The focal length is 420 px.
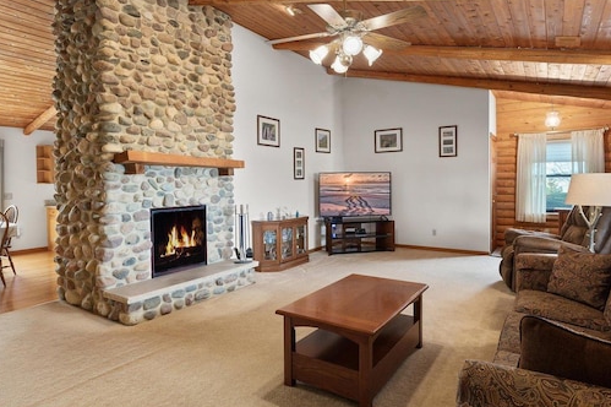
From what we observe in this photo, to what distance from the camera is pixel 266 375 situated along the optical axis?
278 centimetres

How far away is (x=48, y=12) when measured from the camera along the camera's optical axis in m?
4.36

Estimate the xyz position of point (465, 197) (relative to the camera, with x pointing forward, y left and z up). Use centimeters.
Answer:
(731, -273, 10)

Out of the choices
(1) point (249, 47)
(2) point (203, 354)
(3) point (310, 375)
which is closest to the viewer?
(3) point (310, 375)

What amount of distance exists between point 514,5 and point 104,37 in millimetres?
3718

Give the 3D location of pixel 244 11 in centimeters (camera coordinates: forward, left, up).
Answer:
(518, 79, 244)

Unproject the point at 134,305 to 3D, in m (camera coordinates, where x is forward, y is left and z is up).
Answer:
(3.70, 1.55, -0.92)

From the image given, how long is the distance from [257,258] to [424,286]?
3.02m

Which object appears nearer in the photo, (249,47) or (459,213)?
(249,47)

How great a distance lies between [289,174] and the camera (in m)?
6.86

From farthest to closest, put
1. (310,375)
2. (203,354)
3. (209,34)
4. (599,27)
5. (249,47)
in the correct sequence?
(249,47), (209,34), (599,27), (203,354), (310,375)

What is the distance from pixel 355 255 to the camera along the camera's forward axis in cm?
711

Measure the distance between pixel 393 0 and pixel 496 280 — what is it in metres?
3.62

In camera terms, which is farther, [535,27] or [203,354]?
[535,27]

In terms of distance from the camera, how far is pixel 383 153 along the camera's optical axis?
7962 millimetres

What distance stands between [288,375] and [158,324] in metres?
1.64

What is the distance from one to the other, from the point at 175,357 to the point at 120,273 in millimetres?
1316

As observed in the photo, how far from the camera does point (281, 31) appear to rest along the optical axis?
589 centimetres

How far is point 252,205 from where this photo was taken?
6.11 metres

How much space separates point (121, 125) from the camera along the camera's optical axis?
3.87 m

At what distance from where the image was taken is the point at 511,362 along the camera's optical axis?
199 cm

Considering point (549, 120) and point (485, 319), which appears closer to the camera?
point (485, 319)

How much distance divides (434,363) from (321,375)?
3.08 feet
